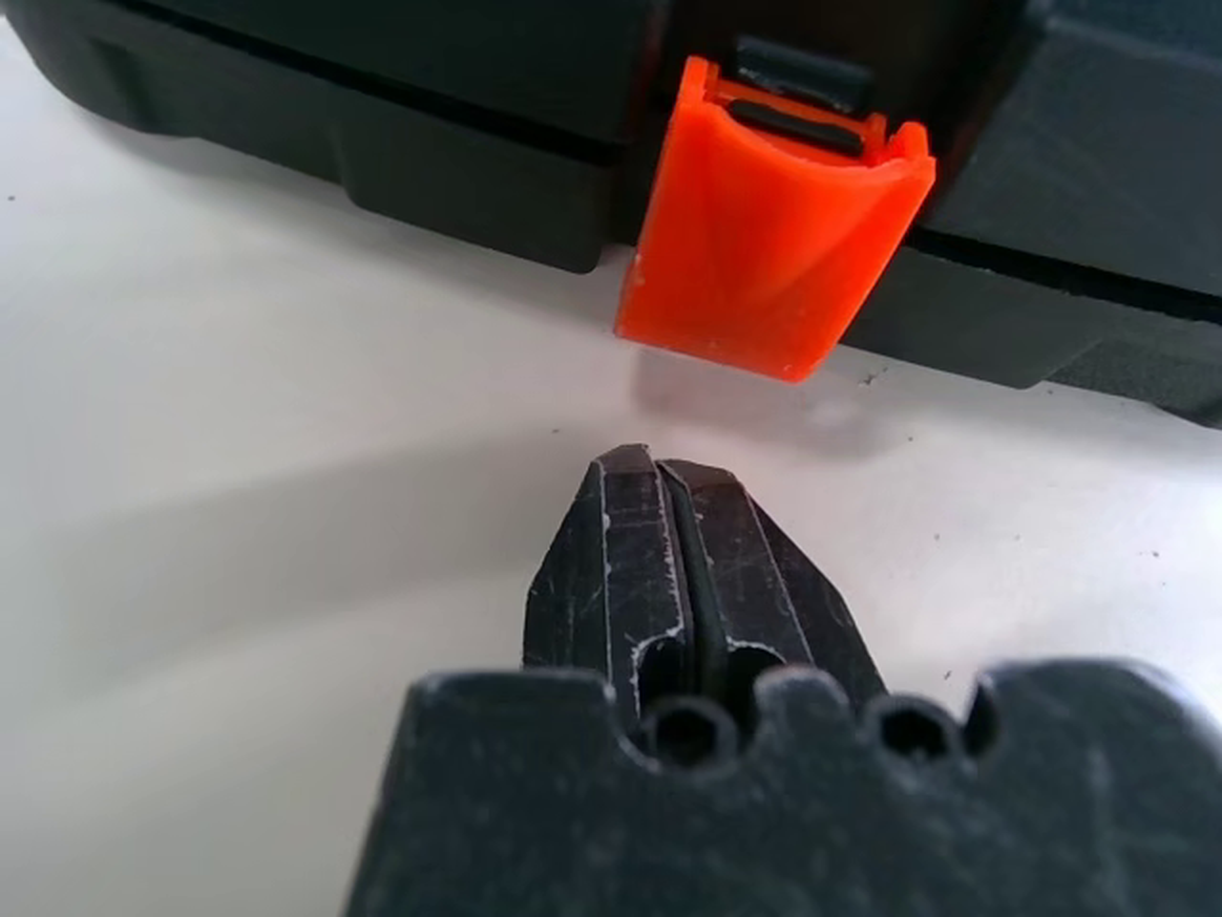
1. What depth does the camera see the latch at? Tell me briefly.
From where the picture was taken, the latch is about 0.077m away.
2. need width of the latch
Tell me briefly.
The true width of the latch is 0.027m.
